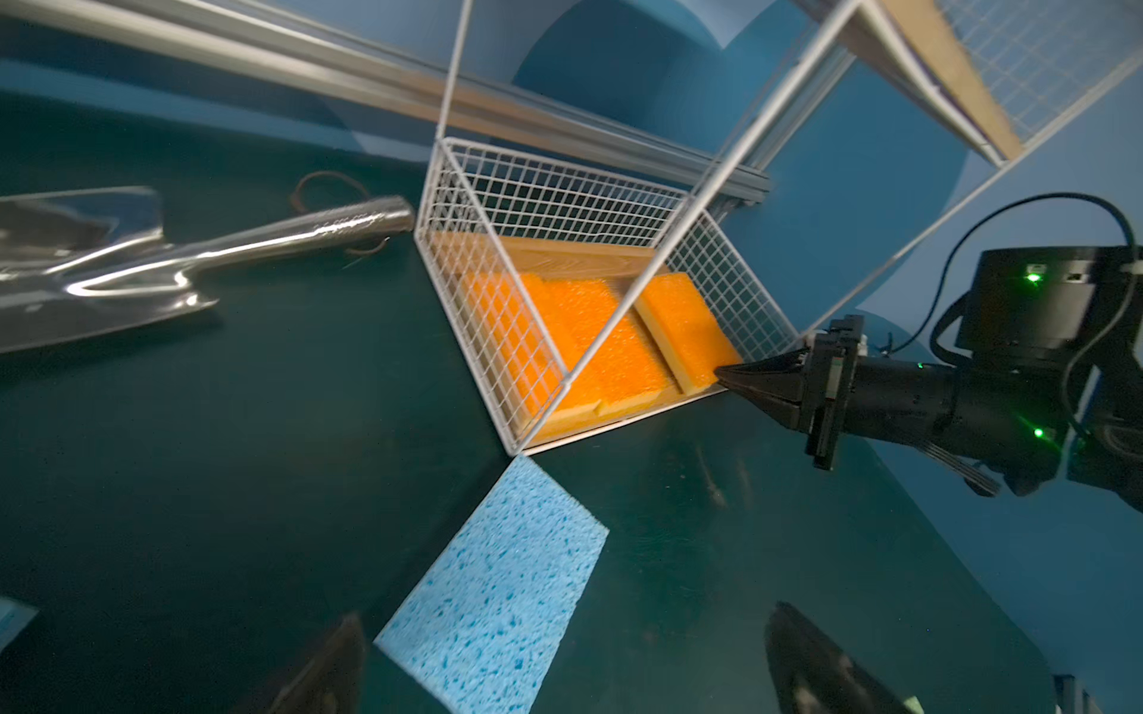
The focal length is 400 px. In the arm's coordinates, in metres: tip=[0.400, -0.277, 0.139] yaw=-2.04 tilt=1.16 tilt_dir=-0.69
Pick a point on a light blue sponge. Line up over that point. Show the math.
Light blue sponge: at (474, 633)
Where the gripper would land: (443, 664)
Gap right in the picture ≈ 0.012 m
Gap up in the picture ≈ 0.012 m
Picture right, in the arm's axes = (cos(yaw), sin(yaw)) = (cos(-2.04), sin(-2.04)) = (-0.452, -0.892)
Picture up, in the arm's axes = (-sin(yaw), cos(yaw)) = (0.892, -0.452)
Move = gap right × picture right + gap up × picture up = 0.012 × (-0.452, -0.892) + 0.012 × (0.892, -0.452) = (0.005, -0.016) m
New position = tip + move = (0.400, -0.277) + (0.005, -0.016) = (0.405, -0.293) m
Distance to move = √(0.005² + (-0.016)²) = 0.017 m
Already lined up (within 0.02 m)? 0.017 < 0.02, so yes
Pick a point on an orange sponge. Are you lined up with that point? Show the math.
Orange sponge: at (696, 348)
Where the gripper would land: (443, 664)
Gap right in the picture ≈ 0.178 m
Gap up in the picture ≈ 0.221 m
Picture right, in the arm's axes = (cos(yaw), sin(yaw)) = (cos(-2.04), sin(-2.04)) = (-0.452, -0.892)
Picture up, in the arm's axes = (-sin(yaw), cos(yaw)) = (0.892, -0.452)
Move = gap right × picture right + gap up × picture up = 0.178 × (-0.452, -0.892) + 0.221 × (0.892, -0.452) = (0.117, -0.259) m
New position = tip + move = (0.400, -0.277) + (0.117, -0.259) = (0.517, -0.536) m
Distance to move = √(0.117² + (-0.259)²) = 0.284 m
Lined up (within 0.02 m)? 0.284 ≥ 0.02, so no
